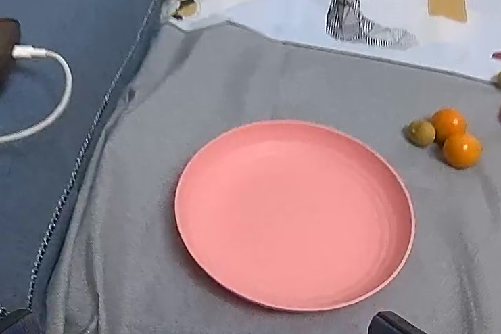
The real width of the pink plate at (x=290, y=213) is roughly 20.0 cm.
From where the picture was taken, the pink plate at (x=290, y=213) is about 42.7 cm away.
